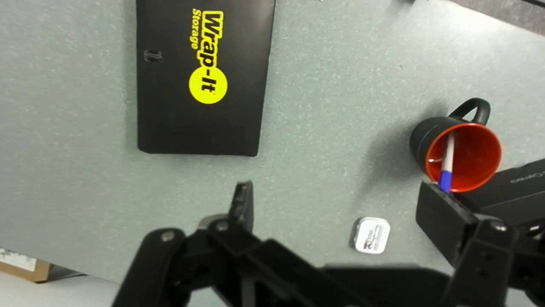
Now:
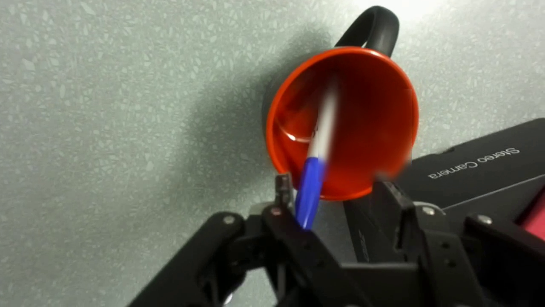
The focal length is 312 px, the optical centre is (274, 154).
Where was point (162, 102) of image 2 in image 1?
[355, 141]
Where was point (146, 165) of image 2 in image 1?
[344, 173]
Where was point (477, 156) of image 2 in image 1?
[541, 170]
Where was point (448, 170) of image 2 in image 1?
[523, 178]
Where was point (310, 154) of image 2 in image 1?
[442, 169]
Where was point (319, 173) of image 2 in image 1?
[449, 178]
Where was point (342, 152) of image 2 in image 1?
[456, 167]
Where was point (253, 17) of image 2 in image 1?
[406, 98]
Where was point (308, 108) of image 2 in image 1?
[435, 143]
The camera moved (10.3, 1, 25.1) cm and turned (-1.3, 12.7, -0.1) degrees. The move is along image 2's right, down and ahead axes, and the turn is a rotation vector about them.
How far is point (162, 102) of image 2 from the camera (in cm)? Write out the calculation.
Same point in image 1: (355, 141)
Lens distortion: small
Without the rotation = (355, 141) rotated by (1.3, -12.7, 0.1) degrees = (284, 134)
Shift in x = 284 - 162 = 122 px
Pixels from centre = 284 - 274 = 10 px
Depth = (focal length * move right - pixels from centre * move ahead) / shift = (312 * 10.3 - 10 * 25.1) / 122 = (3213.6 - 251) / 122 = 2962.6 / 122 = 24.3 cm
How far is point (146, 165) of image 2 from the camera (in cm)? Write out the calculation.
Same point in image 1: (344, 173)
Lens distortion: small
Without the rotation = (344, 173) rotated by (1.3, -12.7, 0.1) degrees = (274, 166)
Shift in x = 274 - 146 = 128 px
Pixels from centre = 274 - 274 = 0 px
Depth = (focal length * move right - pixels from centre * move ahead) / shift = (312 * 10.3 - 0 * 25.1) / 128 = (3213.6 - 0) / 128 = 3213.6 / 128 = 25.1 cm
